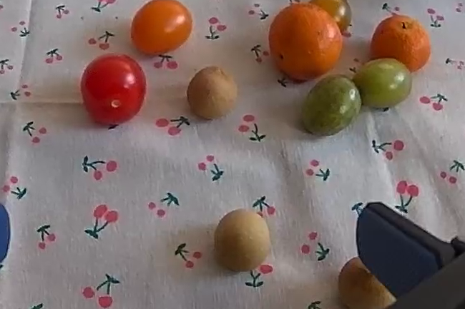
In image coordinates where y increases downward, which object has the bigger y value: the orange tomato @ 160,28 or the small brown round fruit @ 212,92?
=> The small brown round fruit.
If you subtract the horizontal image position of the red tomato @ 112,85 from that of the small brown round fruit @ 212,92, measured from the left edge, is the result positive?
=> Yes.
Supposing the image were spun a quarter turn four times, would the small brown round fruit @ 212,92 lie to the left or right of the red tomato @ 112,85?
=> Right.
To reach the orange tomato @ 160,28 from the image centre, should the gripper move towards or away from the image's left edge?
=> Towards.
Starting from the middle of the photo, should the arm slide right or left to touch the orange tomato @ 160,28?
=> Left.
